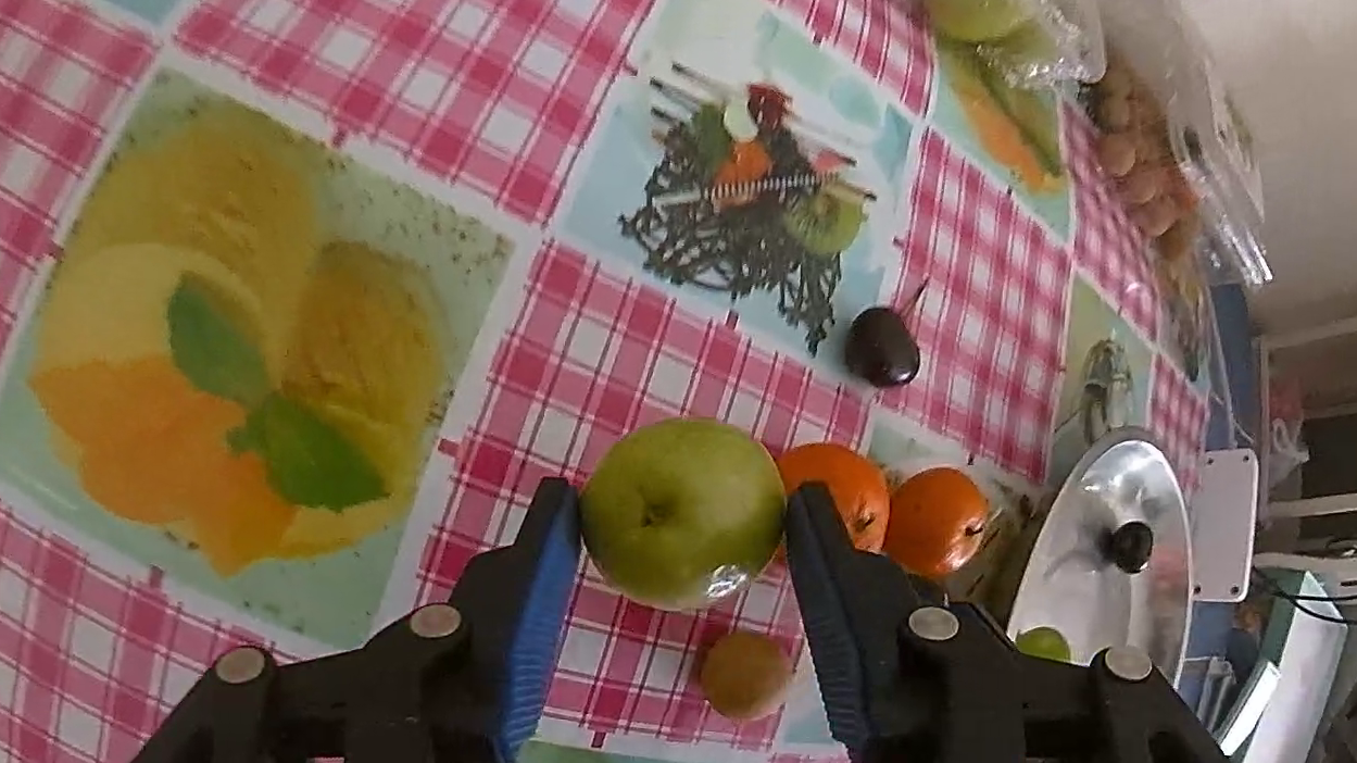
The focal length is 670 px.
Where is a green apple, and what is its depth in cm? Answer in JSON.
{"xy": [685, 503], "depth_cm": 10.9}
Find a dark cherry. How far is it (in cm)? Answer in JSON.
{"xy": [883, 357], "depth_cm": 20.9}
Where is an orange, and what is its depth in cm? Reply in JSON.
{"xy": [847, 474], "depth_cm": 17.8}
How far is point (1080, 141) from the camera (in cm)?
35.9
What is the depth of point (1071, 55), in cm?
25.9
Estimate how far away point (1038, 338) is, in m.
0.287
